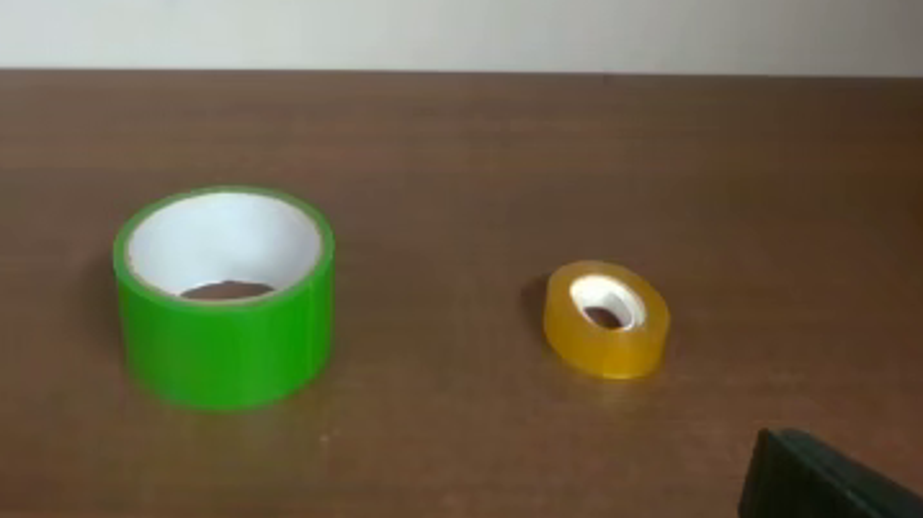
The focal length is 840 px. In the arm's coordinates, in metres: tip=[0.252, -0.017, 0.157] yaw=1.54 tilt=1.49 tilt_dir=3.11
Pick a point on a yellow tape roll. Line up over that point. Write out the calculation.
Yellow tape roll: pixel (604, 305)
Going straight down, the gripper lands: below the picture
Gap right in the picture: about 0.119 m
Gap up in the picture: about 0.237 m
Picture right, in the arm's axes = (cos(yaw), sin(yaw)) = (cos(1.54), sin(1.54)) = (0.031, 1.000)
Picture up, in the arm's axes = (-sin(yaw), cos(yaw)) = (-1.000, 0.031)
Move = gap right * picture right + gap up * picture up = 0.119 * (0.031, 1.000) + 0.237 * (-1.000, 0.031) = (-0.233, 0.126) m
Target = tip + move = (0.252, -0.017) + (-0.233, 0.126) = (0.019, 0.109) m
Length of the move = sqrt((-0.233)^2 + 0.126^2) = 0.265 m
Lined up before the move (within 0.02 m)? 0.265 >= 0.02, so no
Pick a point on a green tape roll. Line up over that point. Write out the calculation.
Green tape roll: pixel (220, 354)
Going straight down, the gripper lands: below the picture
Gap right in the picture: about -0.046 m
Gap up in the picture: about 0.175 m
Picture right, in the arm's axes = (cos(yaw), sin(yaw)) = (cos(1.54), sin(1.54)) = (0.031, 1.000)
Picture up, in the arm's axes = (-sin(yaw), cos(yaw)) = (-1.000, 0.031)
Move = gap right * picture right + gap up * picture up = -0.046 * (0.031, 1.000) + 0.175 * (-1.000, 0.031) = (-0.176, -0.041) m
Target = tip + move = (0.252, -0.017) + (-0.176, -0.041) = (0.076, -0.058) m
Length of the move = sqrt((-0.176)^2 + (-0.041)^2) = 0.181 m
Lined up before the move (within 0.02 m)? 0.181 >= 0.02, so no
